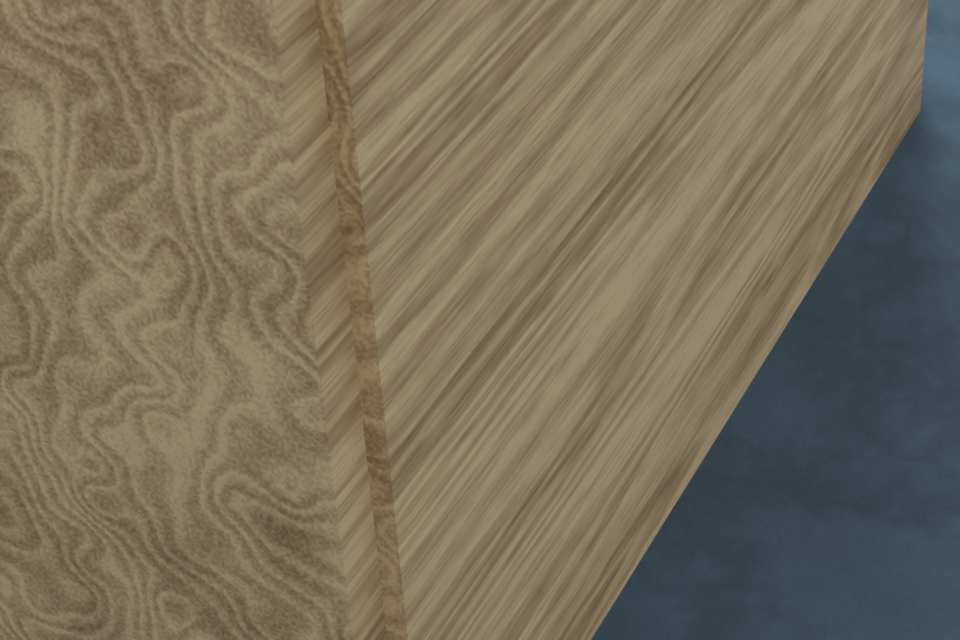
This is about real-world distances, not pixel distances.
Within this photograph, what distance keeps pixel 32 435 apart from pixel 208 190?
0.06 m

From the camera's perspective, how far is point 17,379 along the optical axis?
0.31m

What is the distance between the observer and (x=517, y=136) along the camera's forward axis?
1.014 ft

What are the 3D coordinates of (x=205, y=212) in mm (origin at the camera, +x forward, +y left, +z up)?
(270, 34, 13)

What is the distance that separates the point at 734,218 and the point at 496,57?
0.12 meters

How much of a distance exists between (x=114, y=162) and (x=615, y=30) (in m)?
0.09

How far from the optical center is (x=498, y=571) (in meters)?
0.34

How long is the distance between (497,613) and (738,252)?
0.11m

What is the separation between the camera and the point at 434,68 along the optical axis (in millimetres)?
280

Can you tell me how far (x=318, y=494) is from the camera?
29.1cm

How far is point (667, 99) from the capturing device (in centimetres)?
36.2

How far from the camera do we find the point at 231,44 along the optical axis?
0.25 metres

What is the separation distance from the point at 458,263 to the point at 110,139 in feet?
0.18

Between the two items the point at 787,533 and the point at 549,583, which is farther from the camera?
the point at 787,533

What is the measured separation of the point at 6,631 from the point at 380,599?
6.9cm

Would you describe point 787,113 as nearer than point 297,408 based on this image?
No

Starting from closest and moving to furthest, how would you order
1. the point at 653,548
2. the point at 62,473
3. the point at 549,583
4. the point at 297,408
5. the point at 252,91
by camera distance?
the point at 252,91 → the point at 297,408 → the point at 62,473 → the point at 549,583 → the point at 653,548

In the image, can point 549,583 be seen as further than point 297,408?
Yes

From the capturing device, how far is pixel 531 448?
341 millimetres

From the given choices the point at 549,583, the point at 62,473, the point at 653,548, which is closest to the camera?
the point at 62,473

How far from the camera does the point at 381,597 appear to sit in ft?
1.02

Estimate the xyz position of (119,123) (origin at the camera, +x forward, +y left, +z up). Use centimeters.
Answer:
(26.8, 4.4, 2.4)

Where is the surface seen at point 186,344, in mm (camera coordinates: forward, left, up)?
(286, 38, -3)
